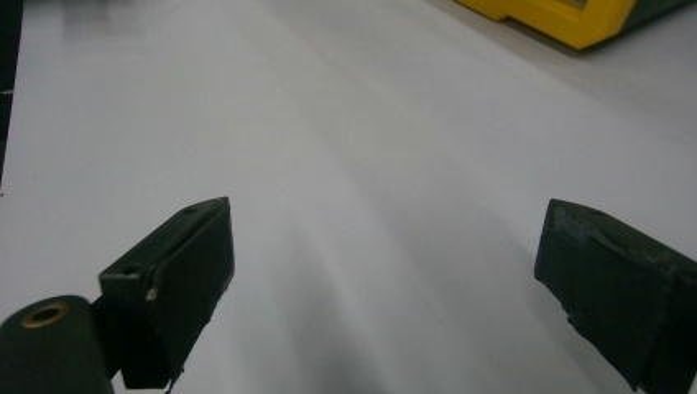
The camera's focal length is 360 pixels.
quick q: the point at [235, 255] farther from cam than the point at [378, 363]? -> Yep.
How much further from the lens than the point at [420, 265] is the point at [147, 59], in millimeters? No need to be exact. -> 126
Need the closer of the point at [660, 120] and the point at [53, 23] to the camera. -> point at [660, 120]
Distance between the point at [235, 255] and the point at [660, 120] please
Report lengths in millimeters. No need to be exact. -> 224
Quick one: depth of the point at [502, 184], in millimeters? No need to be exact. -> 169
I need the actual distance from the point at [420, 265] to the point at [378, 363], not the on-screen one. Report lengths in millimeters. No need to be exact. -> 42
